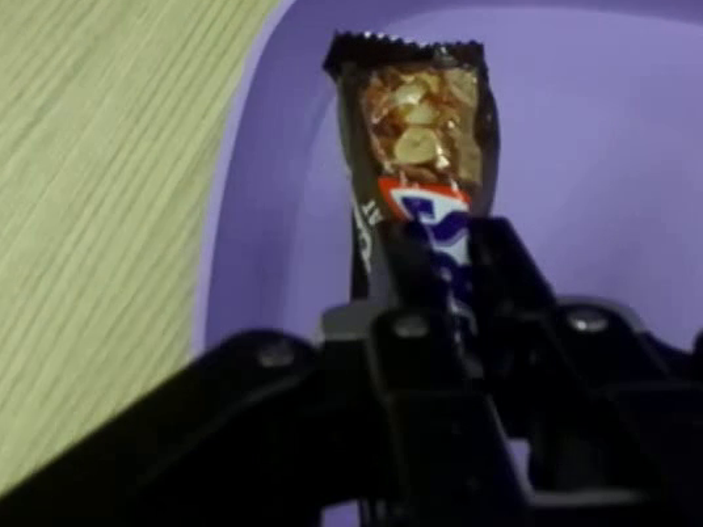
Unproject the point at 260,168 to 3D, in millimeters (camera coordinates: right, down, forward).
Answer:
(-25, -26, 259)

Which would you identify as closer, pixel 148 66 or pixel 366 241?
pixel 366 241

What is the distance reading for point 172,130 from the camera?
28.7 cm

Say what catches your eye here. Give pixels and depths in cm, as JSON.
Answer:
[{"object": "plate", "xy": [682, 139], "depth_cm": 27.8}, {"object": "dark-wrapped snack bar", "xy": [419, 125], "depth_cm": 17.6}]

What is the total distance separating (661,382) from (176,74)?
214mm

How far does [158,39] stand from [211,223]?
0.280 feet

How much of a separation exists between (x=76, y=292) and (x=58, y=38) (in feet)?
0.281

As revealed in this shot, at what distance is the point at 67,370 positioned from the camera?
267 millimetres

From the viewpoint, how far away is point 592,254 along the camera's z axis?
0.270m

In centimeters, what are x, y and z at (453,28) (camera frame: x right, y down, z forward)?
(3.0, -7.1, 29.0)

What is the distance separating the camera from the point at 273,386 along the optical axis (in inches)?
4.51

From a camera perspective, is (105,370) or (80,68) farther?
(80,68)

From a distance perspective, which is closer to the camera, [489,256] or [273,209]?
[489,256]

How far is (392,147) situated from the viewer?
174mm

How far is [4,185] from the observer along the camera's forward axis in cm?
28.4

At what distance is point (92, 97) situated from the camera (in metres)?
0.291

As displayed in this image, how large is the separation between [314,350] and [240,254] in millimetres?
127

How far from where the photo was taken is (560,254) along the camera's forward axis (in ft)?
0.886
